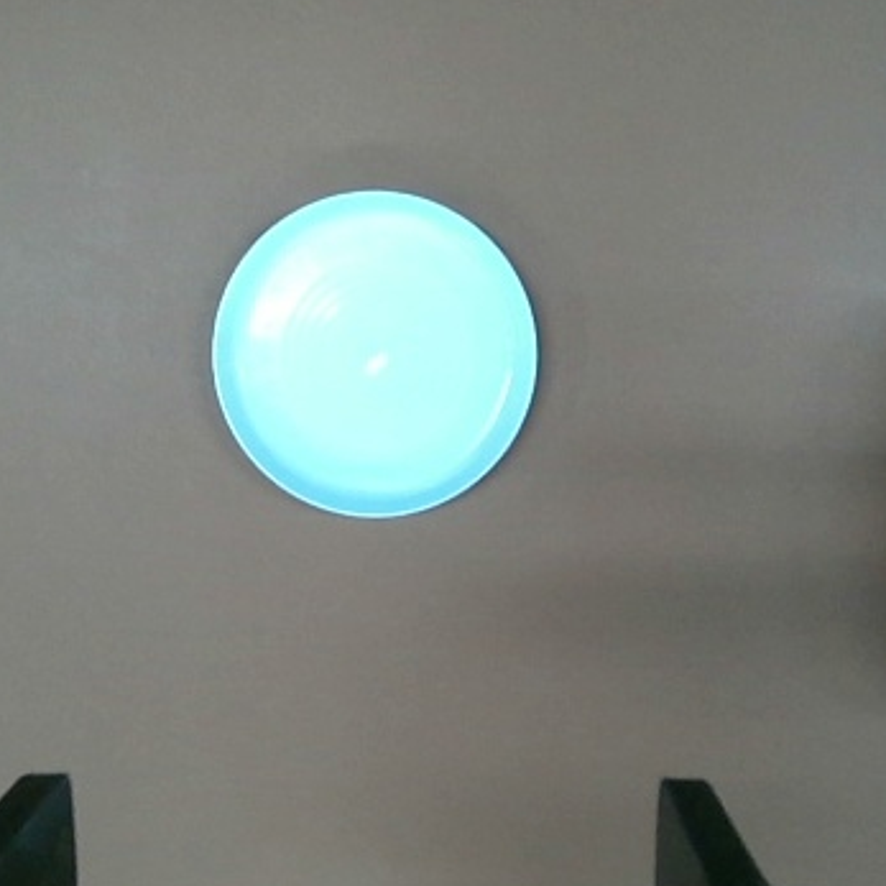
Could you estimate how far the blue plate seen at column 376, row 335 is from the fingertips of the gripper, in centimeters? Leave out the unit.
43.6
